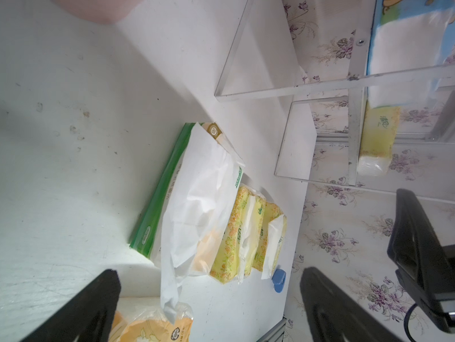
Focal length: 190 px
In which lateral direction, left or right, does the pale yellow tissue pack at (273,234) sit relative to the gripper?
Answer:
Confirmed: right.
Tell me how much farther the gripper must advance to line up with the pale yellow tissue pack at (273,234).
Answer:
211 millimetres along the approach axis.
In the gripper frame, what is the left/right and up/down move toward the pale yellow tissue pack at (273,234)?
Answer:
It's 117 millimetres right and 182 millimetres down in the gripper's frame.
